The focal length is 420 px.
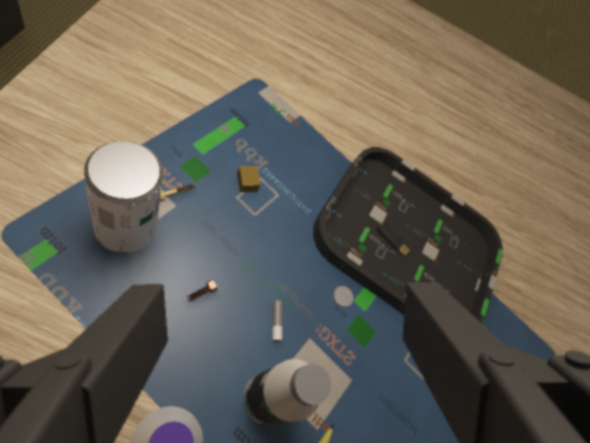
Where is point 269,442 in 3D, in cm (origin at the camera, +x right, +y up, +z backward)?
(-2.6, -22.3, -42.3)

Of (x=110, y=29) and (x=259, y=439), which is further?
(x=110, y=29)

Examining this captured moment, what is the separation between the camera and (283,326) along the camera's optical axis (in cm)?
48.1

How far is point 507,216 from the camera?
2.260 feet

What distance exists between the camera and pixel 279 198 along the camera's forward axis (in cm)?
55.6

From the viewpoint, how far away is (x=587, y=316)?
64.9cm

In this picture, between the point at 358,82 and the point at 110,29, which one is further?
the point at 358,82

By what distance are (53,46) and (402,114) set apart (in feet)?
1.737

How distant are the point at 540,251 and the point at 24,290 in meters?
0.713

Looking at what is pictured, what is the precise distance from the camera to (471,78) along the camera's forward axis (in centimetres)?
83.2

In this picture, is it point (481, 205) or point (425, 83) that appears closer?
point (481, 205)

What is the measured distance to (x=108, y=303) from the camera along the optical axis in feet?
1.409

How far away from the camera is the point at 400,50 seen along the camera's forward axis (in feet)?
2.608

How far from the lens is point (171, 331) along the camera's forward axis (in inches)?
17.24

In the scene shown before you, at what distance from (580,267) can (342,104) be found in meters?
0.471

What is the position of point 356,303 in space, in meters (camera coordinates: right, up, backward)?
(0.077, -0.103, -0.526)

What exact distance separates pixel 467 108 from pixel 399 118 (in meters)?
0.166
